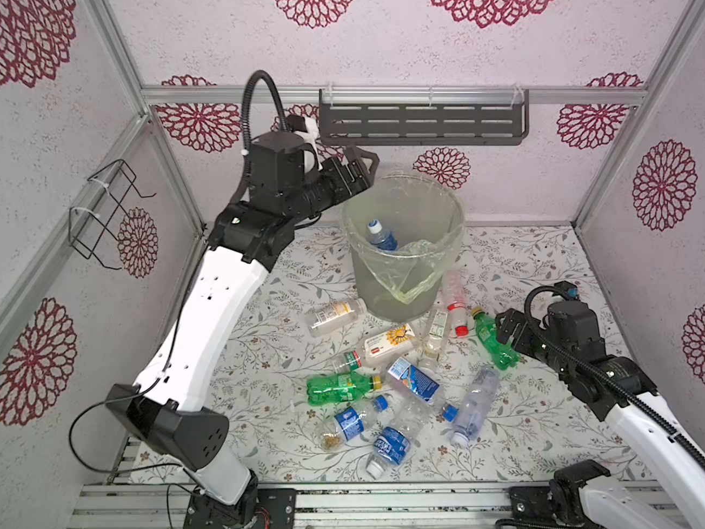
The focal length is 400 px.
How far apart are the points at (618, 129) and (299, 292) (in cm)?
93.5
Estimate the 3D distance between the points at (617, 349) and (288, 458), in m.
0.80
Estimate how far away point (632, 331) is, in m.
1.05
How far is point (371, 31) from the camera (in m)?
0.86
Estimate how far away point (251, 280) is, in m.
0.48
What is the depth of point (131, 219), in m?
0.94
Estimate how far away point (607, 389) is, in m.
0.52
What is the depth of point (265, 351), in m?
0.96
